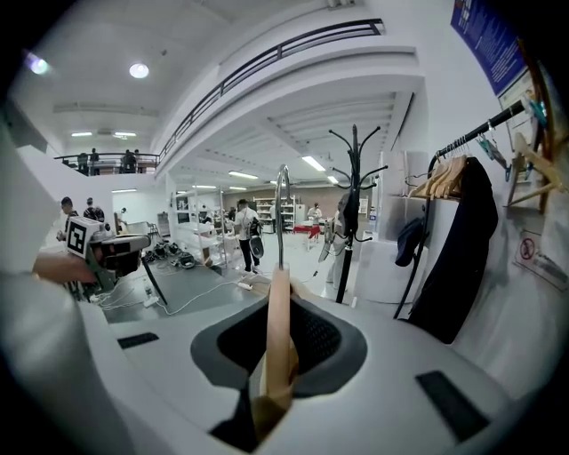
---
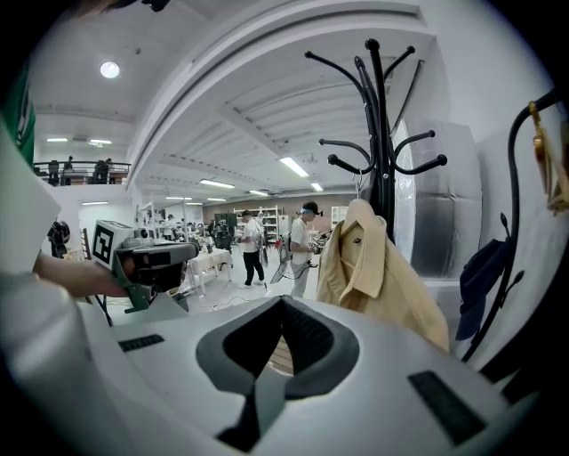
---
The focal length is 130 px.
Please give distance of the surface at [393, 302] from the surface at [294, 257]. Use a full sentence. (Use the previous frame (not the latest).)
The Euclidean distance from the surface at [393, 302] to the surface at [294, 257] measures 314 centimetres.

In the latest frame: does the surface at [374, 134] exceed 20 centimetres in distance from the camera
Yes

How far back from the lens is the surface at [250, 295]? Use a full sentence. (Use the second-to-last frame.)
The distance between the camera and the surface at [250, 295] comes out to 178 centimetres.

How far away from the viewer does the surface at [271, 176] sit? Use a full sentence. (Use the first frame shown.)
The camera sees the surface at [271, 176] at a depth of 505 centimetres.

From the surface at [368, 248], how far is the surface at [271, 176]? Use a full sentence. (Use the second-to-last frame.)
As the crow flies, the surface at [368, 248] to the surface at [271, 176] is 481 centimetres.

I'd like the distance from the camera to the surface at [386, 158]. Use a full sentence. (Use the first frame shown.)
The camera is separated from the surface at [386, 158] by 78 centimetres.

